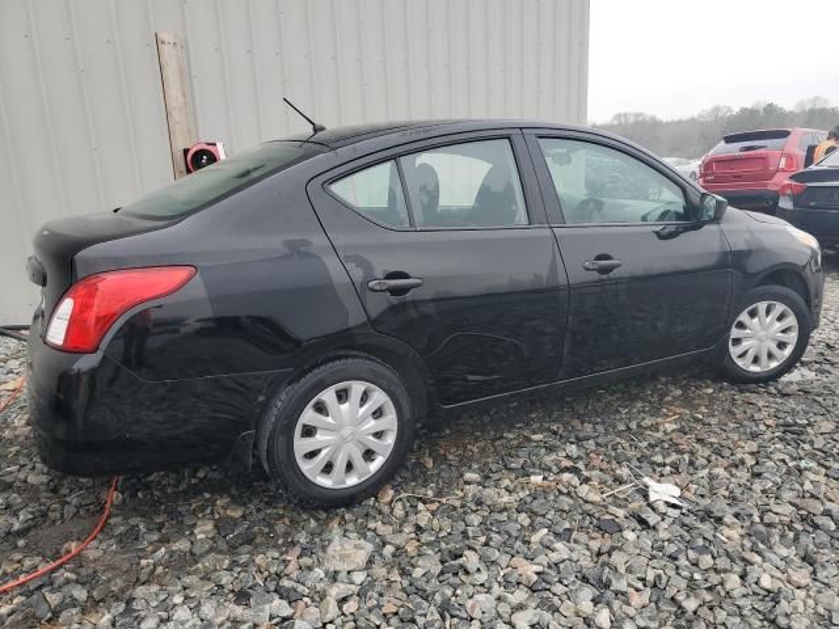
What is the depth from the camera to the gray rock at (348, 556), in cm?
221.9
